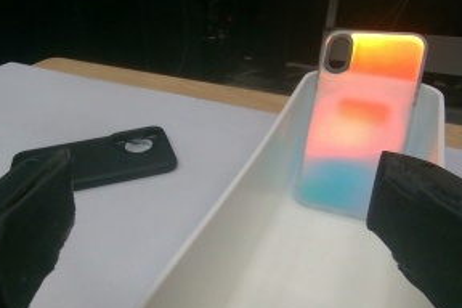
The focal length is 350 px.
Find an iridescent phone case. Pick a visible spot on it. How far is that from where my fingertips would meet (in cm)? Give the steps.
Where the fingertips would meet: at (213, 168), depth ≈ 11.2 cm
Iridescent phone case: at (371, 63), depth ≈ 27.0 cm
Ahead = object depth - fingertip depth = 27.0 - 11.2 = 15.8 cm
Right of the fingertips ≈ 13.6 cm
Down from the fingertips ≈ -7.2 cm
Total distance = sqrt(ahead^2 + right^2 + down^2) = sqrt(15.8^2 + 13.6^2 + (-7.2)^2) = 22.1 cm
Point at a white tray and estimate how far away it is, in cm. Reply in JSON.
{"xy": [281, 273], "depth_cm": 24.1}
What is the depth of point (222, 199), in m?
0.167
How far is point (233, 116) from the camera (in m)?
0.433
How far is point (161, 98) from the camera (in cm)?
48.5
